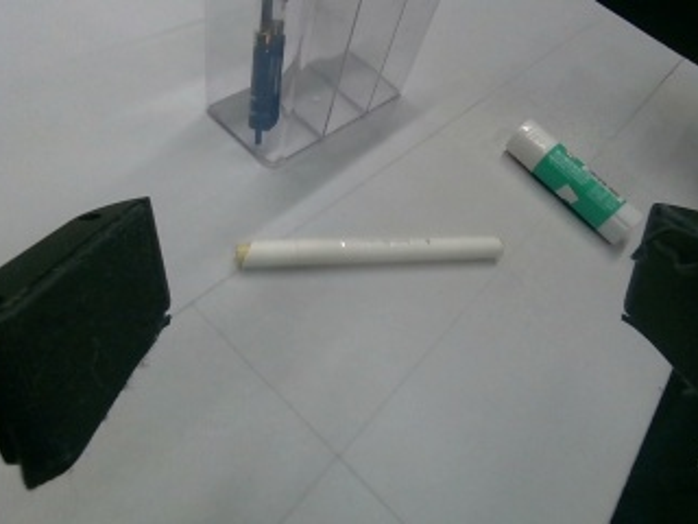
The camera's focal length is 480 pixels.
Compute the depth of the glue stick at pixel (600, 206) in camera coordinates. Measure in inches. 12
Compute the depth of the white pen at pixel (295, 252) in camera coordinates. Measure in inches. 9
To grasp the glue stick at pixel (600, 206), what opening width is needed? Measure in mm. 22
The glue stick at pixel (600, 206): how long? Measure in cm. 9
